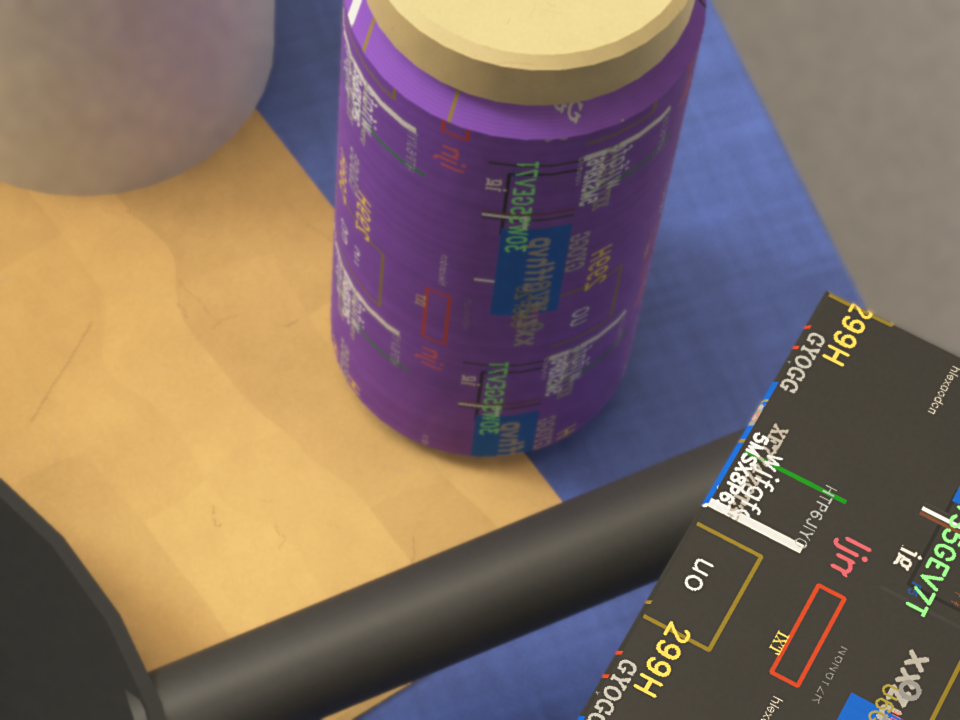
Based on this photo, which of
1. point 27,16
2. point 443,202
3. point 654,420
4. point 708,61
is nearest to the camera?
point 443,202

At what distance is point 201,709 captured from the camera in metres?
0.547

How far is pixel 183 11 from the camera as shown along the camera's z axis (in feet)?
2.005

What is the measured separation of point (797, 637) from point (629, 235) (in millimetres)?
198

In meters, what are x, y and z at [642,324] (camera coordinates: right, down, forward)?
(0.038, -0.008, 0.652)

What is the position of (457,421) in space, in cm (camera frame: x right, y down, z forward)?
(-0.5, 1.3, 61.1)

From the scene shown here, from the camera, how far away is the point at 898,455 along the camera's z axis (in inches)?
15.40

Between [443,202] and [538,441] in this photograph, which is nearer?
[443,202]

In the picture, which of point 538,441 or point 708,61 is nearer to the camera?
point 538,441

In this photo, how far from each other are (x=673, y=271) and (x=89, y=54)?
14.8 centimetres

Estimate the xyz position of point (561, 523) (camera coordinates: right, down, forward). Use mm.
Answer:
(16, 33, 556)

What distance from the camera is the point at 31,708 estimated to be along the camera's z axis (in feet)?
1.891

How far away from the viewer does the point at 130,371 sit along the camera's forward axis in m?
0.636

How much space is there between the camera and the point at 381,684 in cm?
55.4

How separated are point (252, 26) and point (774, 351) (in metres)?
0.143

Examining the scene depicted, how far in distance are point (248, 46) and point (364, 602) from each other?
0.515ft

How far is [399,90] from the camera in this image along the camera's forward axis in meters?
0.519

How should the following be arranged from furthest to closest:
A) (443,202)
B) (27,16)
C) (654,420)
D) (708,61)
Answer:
1. (708,61)
2. (654,420)
3. (27,16)
4. (443,202)

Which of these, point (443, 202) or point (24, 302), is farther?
point (24, 302)

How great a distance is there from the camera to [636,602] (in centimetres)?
61.6

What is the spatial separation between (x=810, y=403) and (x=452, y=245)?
0.551 ft

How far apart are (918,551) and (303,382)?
27.4 cm

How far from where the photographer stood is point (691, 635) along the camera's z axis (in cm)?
37.5
